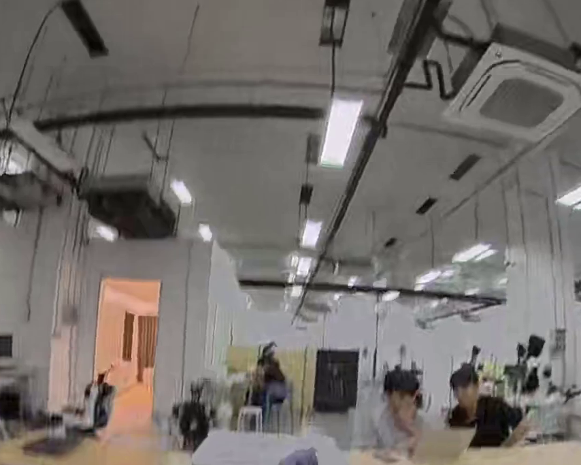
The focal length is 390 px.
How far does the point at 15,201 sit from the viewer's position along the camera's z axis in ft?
16.418

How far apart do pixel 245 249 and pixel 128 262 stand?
106.52 inches

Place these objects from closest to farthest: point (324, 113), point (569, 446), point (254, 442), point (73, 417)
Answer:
1. point (254, 442)
2. point (569, 446)
3. point (73, 417)
4. point (324, 113)

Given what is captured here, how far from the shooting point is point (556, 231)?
5782mm

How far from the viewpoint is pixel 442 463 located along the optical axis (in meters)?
1.559

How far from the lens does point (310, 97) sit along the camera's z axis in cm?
504.5

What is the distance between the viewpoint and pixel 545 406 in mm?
3112

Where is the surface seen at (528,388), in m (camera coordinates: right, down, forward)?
(2.494, 1.425, 3.273)

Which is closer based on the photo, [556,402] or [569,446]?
[569,446]

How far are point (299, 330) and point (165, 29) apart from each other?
5864 millimetres

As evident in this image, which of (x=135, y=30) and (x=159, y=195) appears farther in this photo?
(x=159, y=195)

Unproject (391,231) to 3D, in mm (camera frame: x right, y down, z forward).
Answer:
(2275, -74, 8665)

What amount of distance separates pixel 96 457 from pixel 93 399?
1870 mm

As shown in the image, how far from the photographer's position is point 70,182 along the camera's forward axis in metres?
5.294

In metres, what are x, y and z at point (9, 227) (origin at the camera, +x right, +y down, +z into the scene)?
(-4.395, -0.354, 5.140)

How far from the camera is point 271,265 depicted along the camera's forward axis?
8.175 meters

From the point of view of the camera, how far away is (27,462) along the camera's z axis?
1118 mm

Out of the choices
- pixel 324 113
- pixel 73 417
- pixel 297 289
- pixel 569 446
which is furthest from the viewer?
pixel 297 289

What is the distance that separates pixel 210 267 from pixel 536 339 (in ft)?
16.001

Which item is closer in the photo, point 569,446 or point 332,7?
point 569,446

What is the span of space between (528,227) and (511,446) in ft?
16.485

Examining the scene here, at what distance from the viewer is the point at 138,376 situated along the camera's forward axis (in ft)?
18.575

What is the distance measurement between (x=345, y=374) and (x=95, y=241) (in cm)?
541.0
